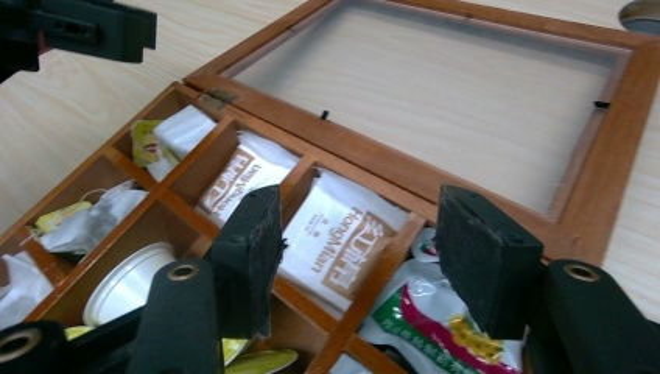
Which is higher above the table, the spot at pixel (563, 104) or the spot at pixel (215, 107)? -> the spot at pixel (215, 107)
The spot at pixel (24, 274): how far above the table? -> 4.5cm
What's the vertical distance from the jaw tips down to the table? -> 9.0cm
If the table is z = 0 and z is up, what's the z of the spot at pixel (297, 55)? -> 0.0cm
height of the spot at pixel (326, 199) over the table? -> 4.4cm
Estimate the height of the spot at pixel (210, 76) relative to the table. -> 4.6cm
